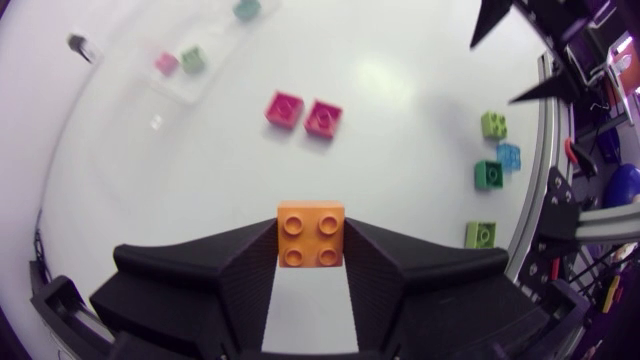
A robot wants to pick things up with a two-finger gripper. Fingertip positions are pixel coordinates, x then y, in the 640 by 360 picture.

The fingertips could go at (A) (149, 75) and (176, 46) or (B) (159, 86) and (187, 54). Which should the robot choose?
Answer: A

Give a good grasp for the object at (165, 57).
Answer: [[154, 74], [173, 51]]

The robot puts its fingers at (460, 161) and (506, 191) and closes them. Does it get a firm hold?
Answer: Yes

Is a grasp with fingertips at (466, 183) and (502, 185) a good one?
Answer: Yes

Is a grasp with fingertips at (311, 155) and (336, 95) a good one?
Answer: Yes

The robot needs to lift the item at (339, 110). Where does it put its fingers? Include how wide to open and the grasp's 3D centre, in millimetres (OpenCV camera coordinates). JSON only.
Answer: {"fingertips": [[310, 149], [334, 100]], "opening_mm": 63, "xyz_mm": [13, -43, 241]}

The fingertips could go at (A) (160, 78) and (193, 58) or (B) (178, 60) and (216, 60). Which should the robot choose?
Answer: B

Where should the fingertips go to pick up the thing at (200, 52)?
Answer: [[174, 70], [218, 53]]

